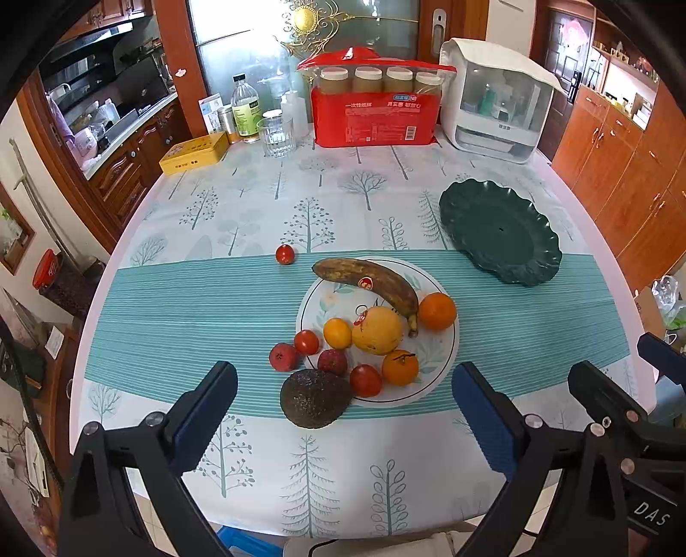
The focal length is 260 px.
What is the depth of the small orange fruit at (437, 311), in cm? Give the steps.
True size ≈ 4.5 cm
Endpoints: (426, 296), (448, 327)
Apparent size = √((448 - 426)² + (327 - 296)²) = 38 px
Distance = focal length × true size / apparent size = 260 × 4.5 / 38 = 30.8 cm
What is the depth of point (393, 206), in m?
0.43
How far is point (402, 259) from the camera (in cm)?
37.2
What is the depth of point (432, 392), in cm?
27.2
